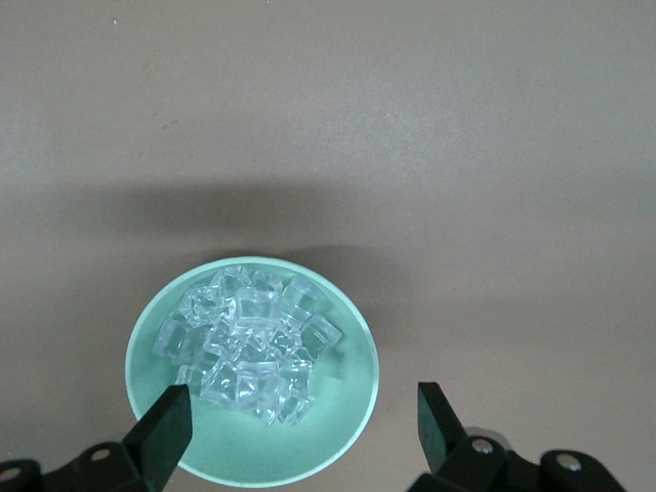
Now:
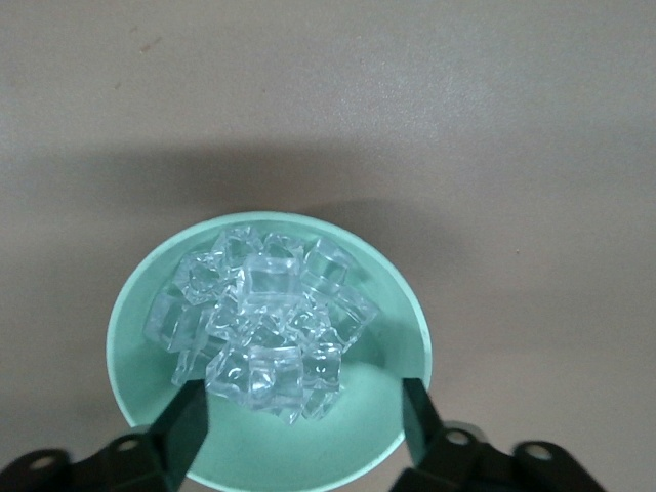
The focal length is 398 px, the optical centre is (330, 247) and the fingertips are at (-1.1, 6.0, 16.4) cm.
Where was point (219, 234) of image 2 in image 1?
[217, 271]
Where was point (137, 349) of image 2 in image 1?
[148, 363]
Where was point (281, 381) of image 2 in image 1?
[263, 388]
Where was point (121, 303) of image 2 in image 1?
[138, 329]
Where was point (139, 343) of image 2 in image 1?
[149, 359]
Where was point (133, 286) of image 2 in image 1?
[148, 315]
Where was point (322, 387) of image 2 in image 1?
[295, 396]
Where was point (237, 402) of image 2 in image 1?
[225, 406]
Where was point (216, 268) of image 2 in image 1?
[213, 298]
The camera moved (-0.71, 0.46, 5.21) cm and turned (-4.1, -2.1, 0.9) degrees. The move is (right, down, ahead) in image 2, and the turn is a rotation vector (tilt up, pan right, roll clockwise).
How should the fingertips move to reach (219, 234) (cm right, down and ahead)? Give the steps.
In image 1: (217, 271)
Lens distortion: small
Corrected for the turn = (217, 271) rotated by (4.1, 2.1, -0.9) degrees = (233, 244)
Disparity in x = 233 − 219 = 14 px
Pixels from centre = 233 − 330 = -97 px
Depth = (focal length × move right − pixels from centre × move ahead) ÷ disparity = (398 × (-0.71) − (-97) × 5.21) ÷ 14 = (-282.58 − (-505.37)) ÷ 14 = 222.79 ÷ 14 = 15.9 cm
Right of the camera = (x − centre x) × depth ÷ focal length = (219 − 330) × 15.9 ÷ 398 = -4.4 cm
Down from the camera = (y − centre y) × depth ÷ focal length = (234 − 247) × 15.9 ÷ 398 = -0.5 cm
From the fingertips = (right, down, depth) − fingertips = (-4.4, -0.5, 15.9) − (-1.1, 6.0, 16.4) = (-3.3, -6.5, -0.5) cm
Between the fingers? no
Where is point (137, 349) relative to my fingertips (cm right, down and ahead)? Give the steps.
In image 1: (148, 363)
Lens distortion: small
Corrected for the turn = (148, 363) rotated by (4.1, 2.1, -0.9) degrees = (170, 334)
Disparity in x = 170 − 137 = 33 px
Pixels from centre = 170 − 330 = -160 px
Depth = (focal length × move right − pixels from centre × move ahead) ÷ disparity = (398 × (-0.71) − (-160) × 5.21) ÷ 33 = (-282.58 − (-833.6)) ÷ 33 = 551.02 ÷ 33 = 16.7 cm
Right of the camera = (x − centre x) × depth ÷ focal length = (137 − 330) × 16.7 ÷ 398 = -8.1 cm
Down from the camera = (y − centre y) × depth ÷ focal length = (349 − 247) × 16.7 ÷ 398 = 4.3 cm
From the fingertips = (right, down, depth) − fingertips = (-8.1, 4.3, 16.7) − (-1.1, 6.0, 16.4) = (-7.0, -1.7, 0.3) cm
Between the fingers? no
